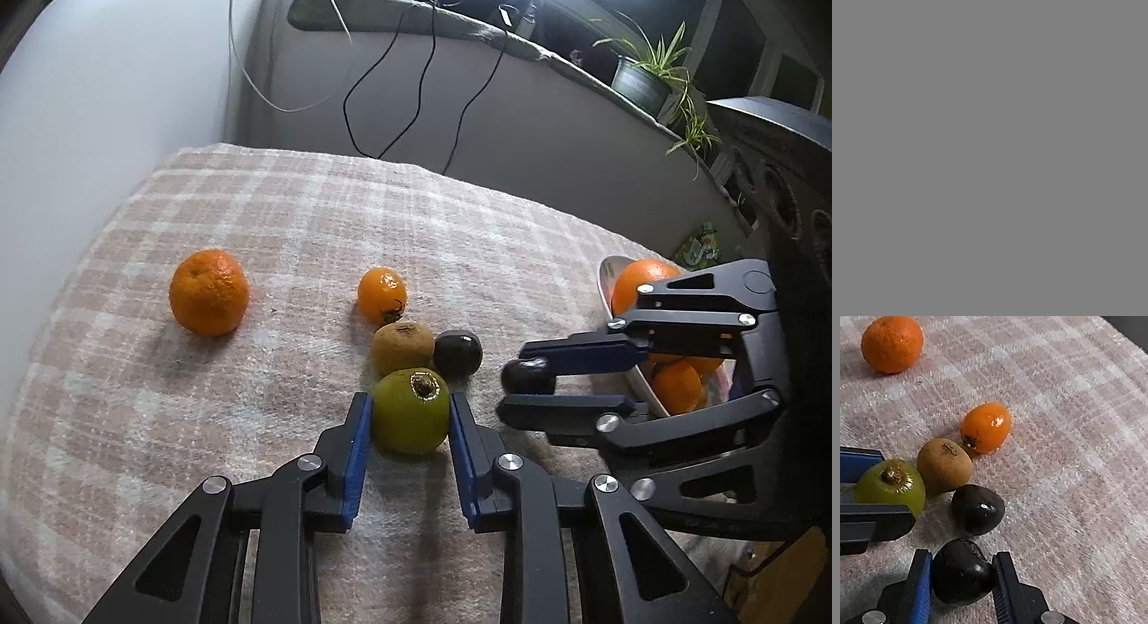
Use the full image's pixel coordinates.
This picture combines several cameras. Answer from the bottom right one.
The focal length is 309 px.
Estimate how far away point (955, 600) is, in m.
0.115
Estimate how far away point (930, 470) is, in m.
0.146
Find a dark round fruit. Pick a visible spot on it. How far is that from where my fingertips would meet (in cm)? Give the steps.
Where the fingertips would meet: at (960, 566), depth ≈ 12.9 cm
Dark round fruit: at (961, 573), depth ≈ 11.0 cm
Forward = object depth - fingertip depth = 11.0 - 12.9 = -1.9 cm
Right of the fingertips ≈ 0.0 cm
Down from the fingertips ≈ -0.3 cm
Distance = √(forward² + right² + down²) = √((-1.9)² + 0.0² + (-0.3)²) = 1.9 cm
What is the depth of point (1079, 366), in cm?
20.3
